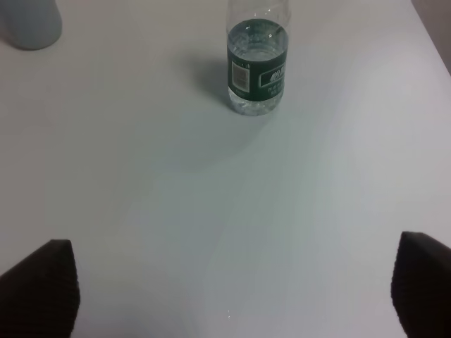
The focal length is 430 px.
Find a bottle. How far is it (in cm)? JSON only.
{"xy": [257, 71], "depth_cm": 36.1}
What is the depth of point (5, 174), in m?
0.365
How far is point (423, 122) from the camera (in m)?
0.415
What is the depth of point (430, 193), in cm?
36.4
